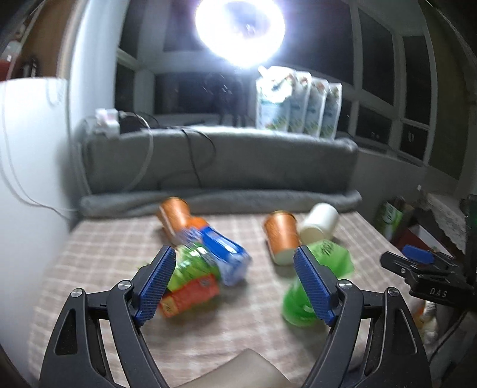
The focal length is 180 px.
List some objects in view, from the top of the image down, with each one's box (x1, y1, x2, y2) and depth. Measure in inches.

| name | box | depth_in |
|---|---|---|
| white pouch | [256, 67, 294, 132] | 19.3 |
| white pouch | [288, 71, 312, 133] | 18.9 |
| white pouch | [304, 77, 329, 137] | 19.5 |
| white pouch | [320, 83, 342, 139] | 21.1 |
| white power adapter | [94, 109, 120, 138] | 13.3 |
| gray cloth | [82, 127, 358, 194] | 17.3 |
| gray cloth | [80, 189, 361, 218] | 17.0 |
| orange paper cup | [157, 197, 191, 241] | 13.3 |
| white paper cup | [298, 203, 339, 245] | 12.7 |
| orange paper cup | [263, 210, 300, 265] | 12.7 |
| green plastic bottle | [282, 240, 354, 327] | 7.3 |
| green plastic bottle | [168, 243, 220, 291] | 8.3 |

